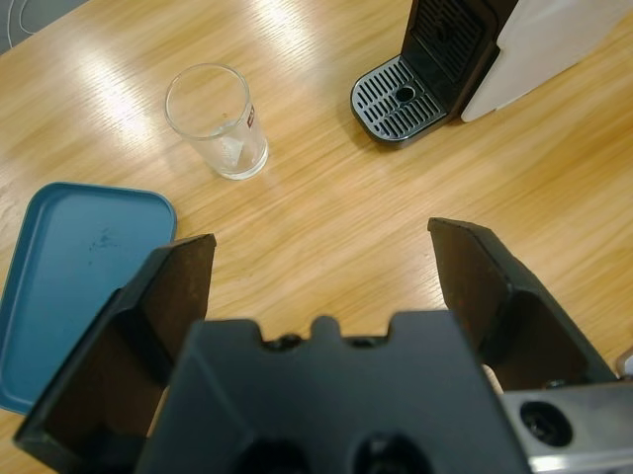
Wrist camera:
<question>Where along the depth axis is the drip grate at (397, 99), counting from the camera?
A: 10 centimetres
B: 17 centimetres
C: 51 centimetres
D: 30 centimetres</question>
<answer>D: 30 centimetres</answer>
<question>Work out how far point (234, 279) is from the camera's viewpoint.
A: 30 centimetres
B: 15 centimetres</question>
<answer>A: 30 centimetres</answer>
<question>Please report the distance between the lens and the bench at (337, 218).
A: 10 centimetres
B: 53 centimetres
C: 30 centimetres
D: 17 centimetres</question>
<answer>C: 30 centimetres</answer>
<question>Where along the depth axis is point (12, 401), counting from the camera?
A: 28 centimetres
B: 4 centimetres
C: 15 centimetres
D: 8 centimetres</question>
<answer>A: 28 centimetres</answer>
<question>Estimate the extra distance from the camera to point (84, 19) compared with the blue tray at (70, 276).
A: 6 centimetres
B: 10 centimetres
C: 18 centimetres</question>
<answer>A: 6 centimetres</answer>
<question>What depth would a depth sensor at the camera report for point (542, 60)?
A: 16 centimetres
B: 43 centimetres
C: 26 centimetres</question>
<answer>C: 26 centimetres</answer>
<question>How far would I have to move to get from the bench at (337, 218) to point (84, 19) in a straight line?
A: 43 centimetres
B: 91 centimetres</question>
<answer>A: 43 centimetres</answer>
